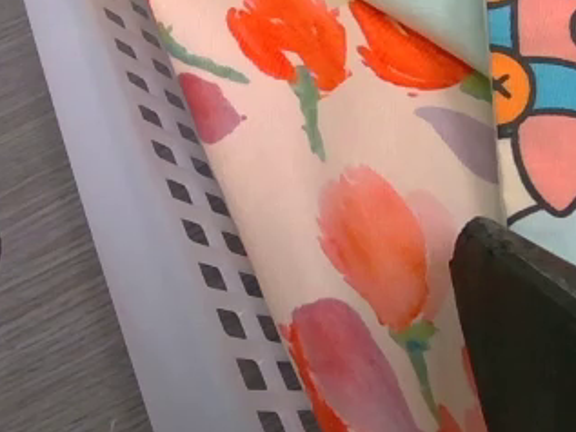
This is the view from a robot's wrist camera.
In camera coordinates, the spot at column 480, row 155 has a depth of 16.6 centimeters.
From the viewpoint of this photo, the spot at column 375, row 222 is 15.8 centimeters away.
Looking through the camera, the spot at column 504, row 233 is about 13.6 centimeters away.
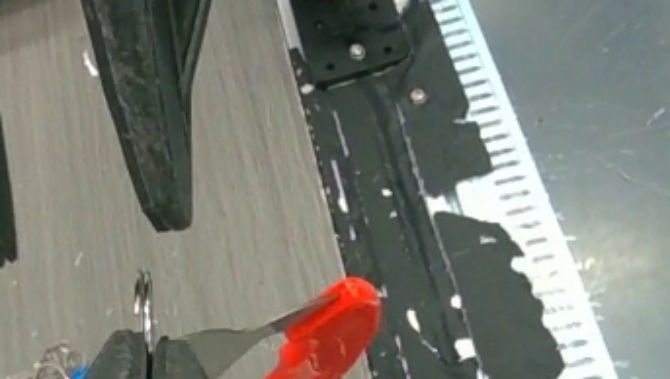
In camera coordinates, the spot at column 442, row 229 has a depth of 54.7 centimeters.
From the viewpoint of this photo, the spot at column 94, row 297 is 55.4 centimeters away.
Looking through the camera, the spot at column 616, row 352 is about 50.1 centimeters away.
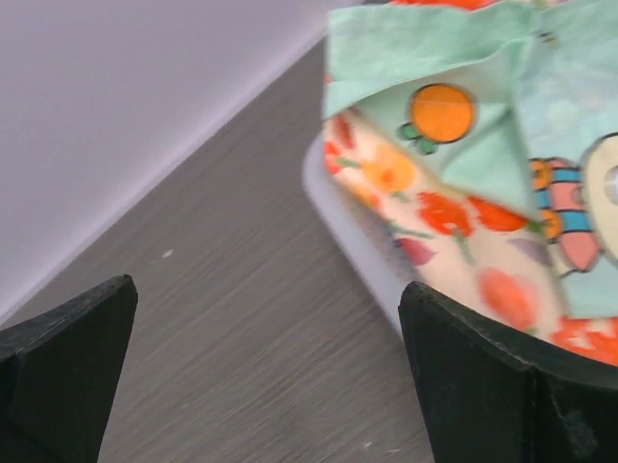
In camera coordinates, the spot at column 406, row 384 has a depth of 30.4 centimeters.
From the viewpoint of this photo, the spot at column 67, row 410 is 9.9 centimeters away.
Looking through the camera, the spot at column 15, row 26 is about 39.6 centimeters away.
